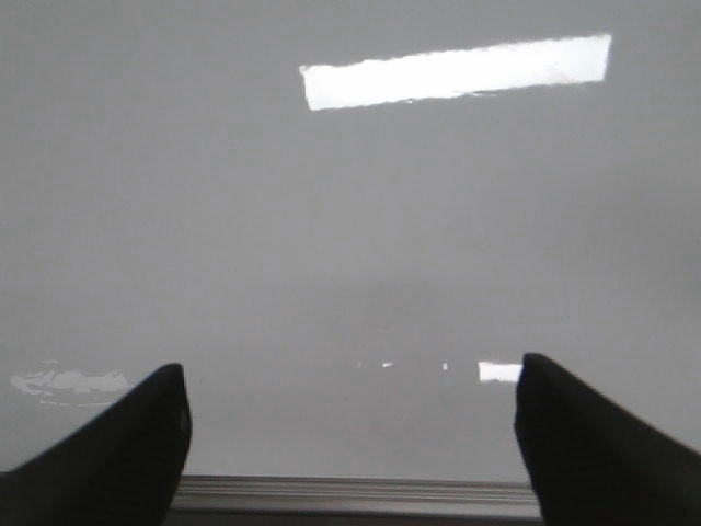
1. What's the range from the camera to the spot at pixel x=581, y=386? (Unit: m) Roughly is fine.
Roughly 0.10 m from the viewpoint.
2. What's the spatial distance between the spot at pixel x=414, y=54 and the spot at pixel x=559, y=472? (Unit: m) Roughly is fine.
approx 0.28 m
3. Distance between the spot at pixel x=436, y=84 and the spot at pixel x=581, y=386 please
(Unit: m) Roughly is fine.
About 0.26 m apart.
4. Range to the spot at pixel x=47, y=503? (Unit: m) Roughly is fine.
0.07 m from the camera.
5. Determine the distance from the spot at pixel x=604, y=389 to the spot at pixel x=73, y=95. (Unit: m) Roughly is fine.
Best guess: 0.37 m.
